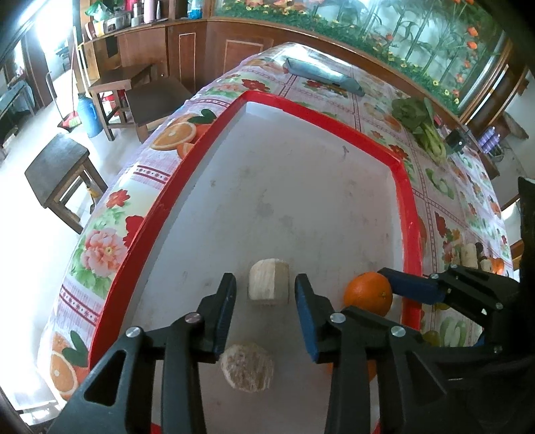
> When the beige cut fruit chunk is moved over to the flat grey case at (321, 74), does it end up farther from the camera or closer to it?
farther
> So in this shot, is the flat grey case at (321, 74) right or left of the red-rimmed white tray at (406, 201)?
left
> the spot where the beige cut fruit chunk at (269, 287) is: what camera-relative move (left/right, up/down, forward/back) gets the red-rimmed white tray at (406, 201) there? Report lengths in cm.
14.3 cm to the left, 5.8 cm down, 6.8 cm back
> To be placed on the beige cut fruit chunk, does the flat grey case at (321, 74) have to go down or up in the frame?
down
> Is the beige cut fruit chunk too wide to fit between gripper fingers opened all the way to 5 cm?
no
